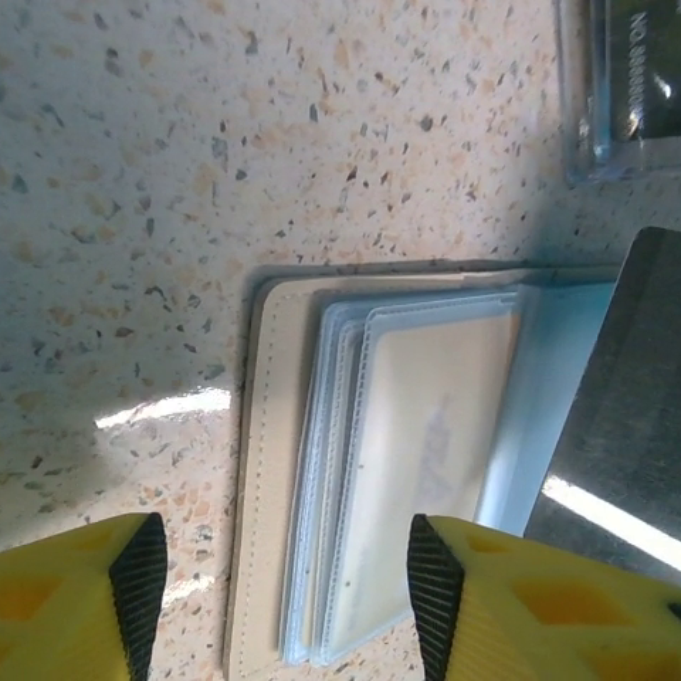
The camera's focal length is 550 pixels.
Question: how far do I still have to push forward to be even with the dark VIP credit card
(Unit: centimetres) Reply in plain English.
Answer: Roughly 8.1 cm ahead of the tips.

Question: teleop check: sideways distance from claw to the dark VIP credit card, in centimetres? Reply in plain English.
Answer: Probably 8.9 cm right.

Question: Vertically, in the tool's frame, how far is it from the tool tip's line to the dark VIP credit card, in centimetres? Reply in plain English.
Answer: 7.6 cm up relative to the gripper axis.

